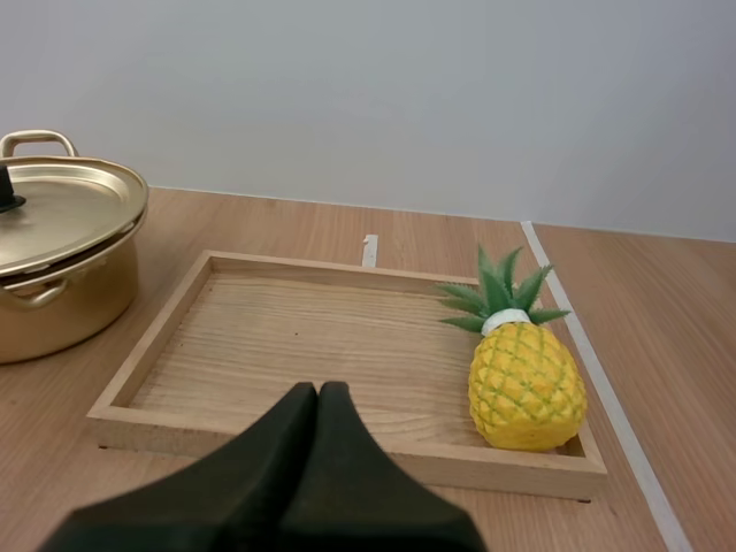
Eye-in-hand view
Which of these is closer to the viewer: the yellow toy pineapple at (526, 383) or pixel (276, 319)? The yellow toy pineapple at (526, 383)
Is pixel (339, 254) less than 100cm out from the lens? Yep
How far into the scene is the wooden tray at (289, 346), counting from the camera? Approx. 29.3cm
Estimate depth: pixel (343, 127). Approx. 43.7cm
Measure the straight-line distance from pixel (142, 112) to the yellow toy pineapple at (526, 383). Approx. 43.7cm
